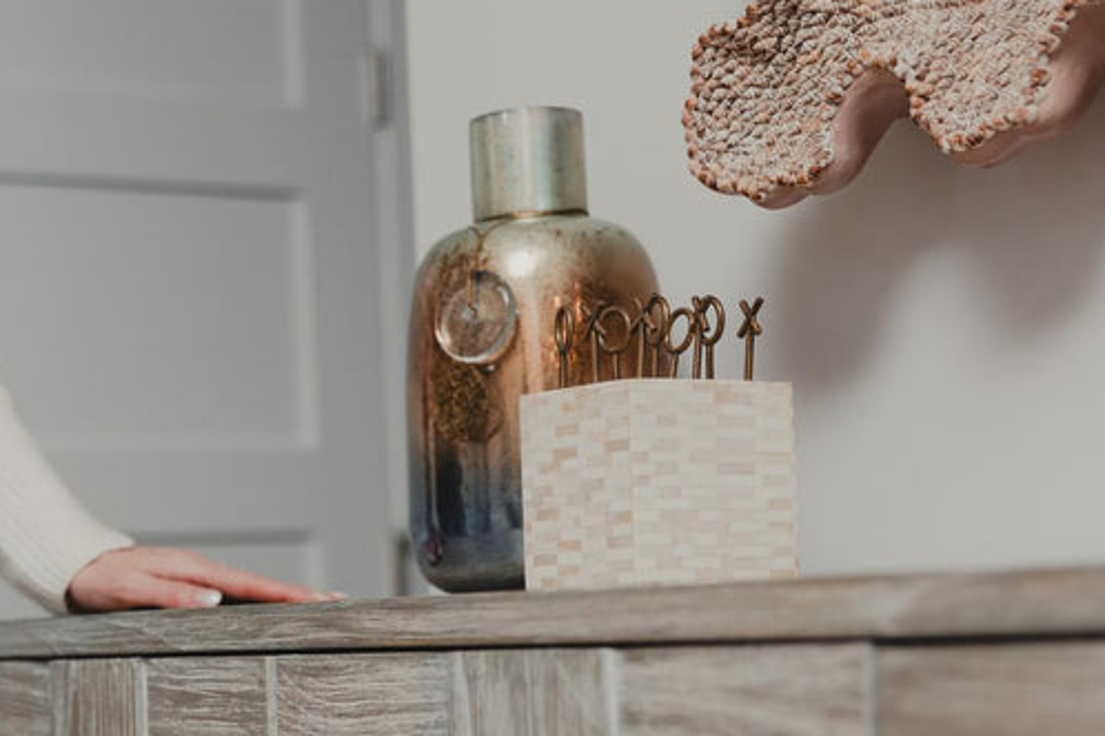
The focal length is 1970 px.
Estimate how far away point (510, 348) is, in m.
1.02
